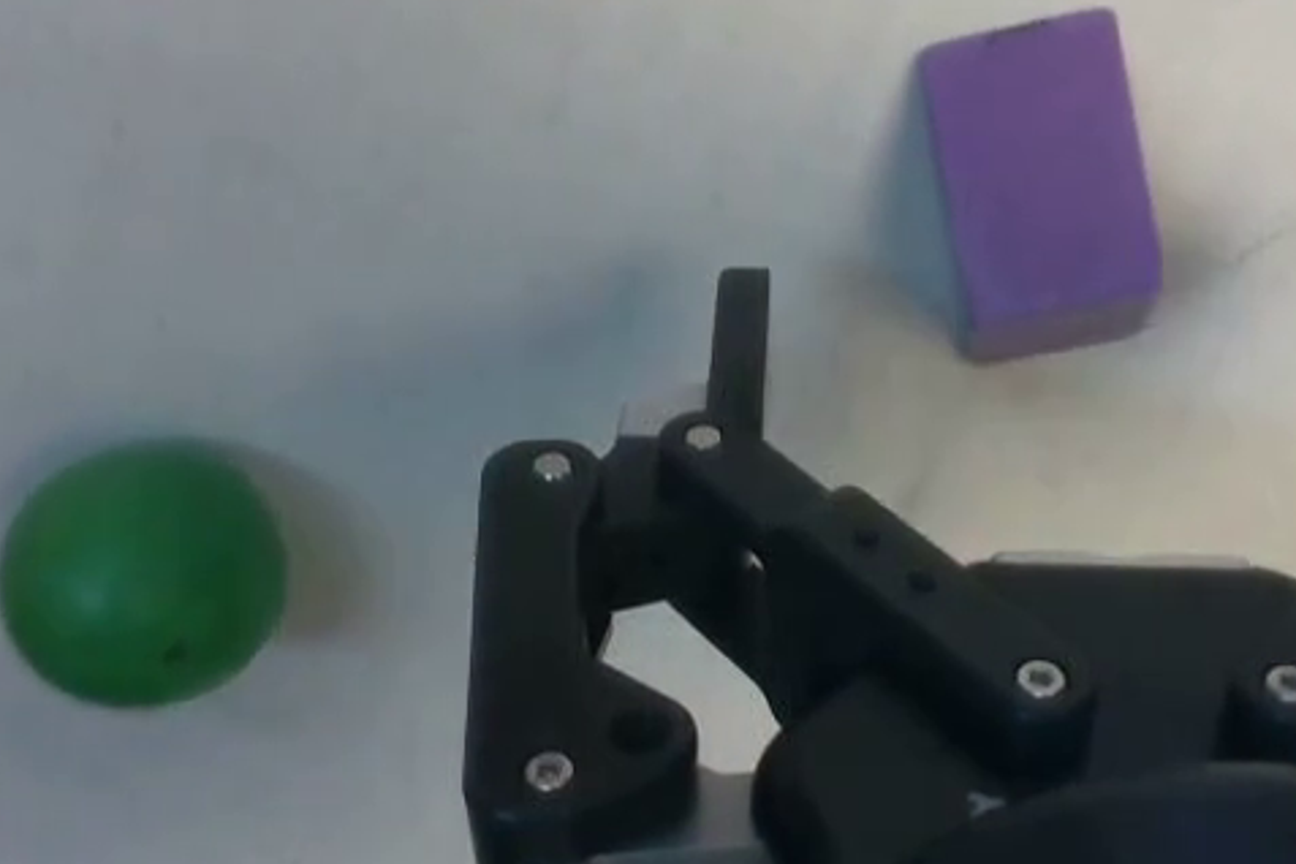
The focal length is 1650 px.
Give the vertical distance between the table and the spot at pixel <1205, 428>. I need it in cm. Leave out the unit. 0.0
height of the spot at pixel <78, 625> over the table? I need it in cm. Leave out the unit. 4.2
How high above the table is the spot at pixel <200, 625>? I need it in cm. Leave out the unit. 3.8
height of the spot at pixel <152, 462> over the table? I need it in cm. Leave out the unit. 1.6
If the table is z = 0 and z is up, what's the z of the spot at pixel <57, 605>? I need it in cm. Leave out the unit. 4.1
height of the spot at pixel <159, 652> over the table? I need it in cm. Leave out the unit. 4.2
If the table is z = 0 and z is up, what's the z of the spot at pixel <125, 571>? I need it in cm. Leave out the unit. 3.7
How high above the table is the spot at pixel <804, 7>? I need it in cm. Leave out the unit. 0.0
